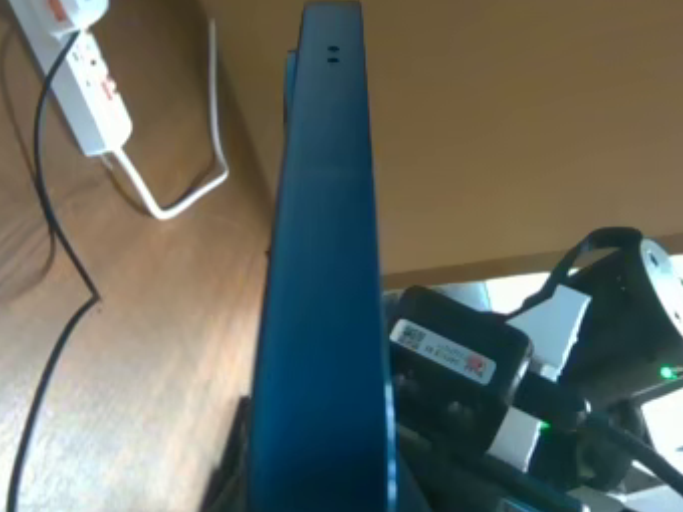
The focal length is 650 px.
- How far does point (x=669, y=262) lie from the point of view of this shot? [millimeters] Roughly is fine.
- 273mm.
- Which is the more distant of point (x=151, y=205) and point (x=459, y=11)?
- Point (x=459, y=11).
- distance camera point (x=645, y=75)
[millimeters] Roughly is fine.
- 808mm.
